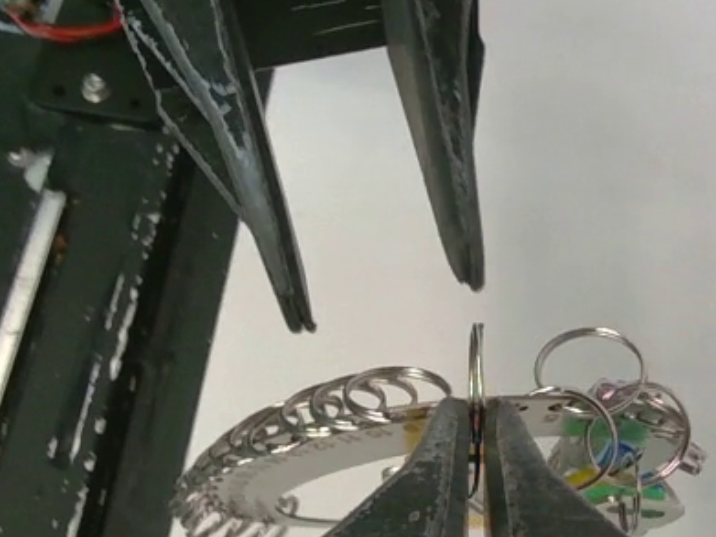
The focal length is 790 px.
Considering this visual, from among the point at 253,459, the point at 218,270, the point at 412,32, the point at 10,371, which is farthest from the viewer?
the point at 218,270

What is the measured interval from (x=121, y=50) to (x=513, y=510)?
0.437 meters

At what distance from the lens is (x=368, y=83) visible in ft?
1.578

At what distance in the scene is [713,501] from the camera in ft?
1.240

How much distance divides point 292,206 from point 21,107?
152mm

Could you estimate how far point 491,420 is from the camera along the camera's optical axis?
0.126 meters

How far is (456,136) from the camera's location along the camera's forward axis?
5.95 inches

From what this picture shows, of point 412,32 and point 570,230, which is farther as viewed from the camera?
point 570,230

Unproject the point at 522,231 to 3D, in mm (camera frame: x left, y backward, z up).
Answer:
(-94, -441, 21)

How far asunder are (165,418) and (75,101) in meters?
0.182

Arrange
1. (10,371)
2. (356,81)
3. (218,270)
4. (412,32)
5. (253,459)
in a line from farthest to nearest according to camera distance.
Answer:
1. (356,81)
2. (218,270)
3. (10,371)
4. (253,459)
5. (412,32)

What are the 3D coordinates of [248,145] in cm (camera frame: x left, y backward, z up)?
(1.9, -15.0, 2.2)

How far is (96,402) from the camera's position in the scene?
0.396 metres

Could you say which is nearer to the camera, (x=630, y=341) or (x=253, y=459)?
(x=253, y=459)

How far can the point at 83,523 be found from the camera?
14.79 inches

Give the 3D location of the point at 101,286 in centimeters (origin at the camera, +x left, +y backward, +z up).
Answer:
(12.6, -42.1, -1.0)

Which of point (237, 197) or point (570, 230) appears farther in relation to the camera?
point (570, 230)

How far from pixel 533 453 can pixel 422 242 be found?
0.332 meters

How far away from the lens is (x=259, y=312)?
16.50 inches

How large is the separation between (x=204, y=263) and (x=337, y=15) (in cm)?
25.6

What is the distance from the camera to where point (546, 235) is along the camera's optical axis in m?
0.441

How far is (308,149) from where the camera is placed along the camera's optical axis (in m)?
0.462

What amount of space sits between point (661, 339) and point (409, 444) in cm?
29.0
